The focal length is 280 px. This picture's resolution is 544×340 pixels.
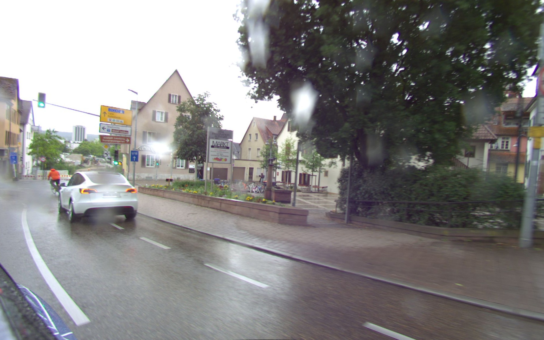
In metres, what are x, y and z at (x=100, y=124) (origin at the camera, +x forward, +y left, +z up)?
(20.26, 12.01, 3.09)

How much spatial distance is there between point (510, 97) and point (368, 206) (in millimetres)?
5159

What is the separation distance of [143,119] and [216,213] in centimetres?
3294

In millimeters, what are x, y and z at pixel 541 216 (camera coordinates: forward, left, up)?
(5371, -5207, -870)

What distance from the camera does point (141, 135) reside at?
128 feet

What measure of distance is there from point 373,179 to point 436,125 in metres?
3.16

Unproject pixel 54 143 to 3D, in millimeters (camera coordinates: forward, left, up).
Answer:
(41080, 30949, 3588)

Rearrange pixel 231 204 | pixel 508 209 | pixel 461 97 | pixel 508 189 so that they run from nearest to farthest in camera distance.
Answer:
1. pixel 508 189
2. pixel 508 209
3. pixel 461 97
4. pixel 231 204

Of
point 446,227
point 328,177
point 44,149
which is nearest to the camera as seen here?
point 446,227

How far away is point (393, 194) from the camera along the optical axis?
29.4 feet

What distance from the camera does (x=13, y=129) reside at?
1517 inches

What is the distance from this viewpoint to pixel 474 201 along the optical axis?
6468 millimetres

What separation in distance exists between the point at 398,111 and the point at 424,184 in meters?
2.05

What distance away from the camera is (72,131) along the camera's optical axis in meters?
19.6

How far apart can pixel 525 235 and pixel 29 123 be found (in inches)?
2787

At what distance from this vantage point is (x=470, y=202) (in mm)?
6409

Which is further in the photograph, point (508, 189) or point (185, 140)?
point (185, 140)

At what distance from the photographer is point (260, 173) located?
48941mm

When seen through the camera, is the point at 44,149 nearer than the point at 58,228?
No

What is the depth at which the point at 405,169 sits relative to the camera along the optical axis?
31.4 feet

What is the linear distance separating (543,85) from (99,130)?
2282 centimetres

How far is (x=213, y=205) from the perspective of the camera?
11696 millimetres
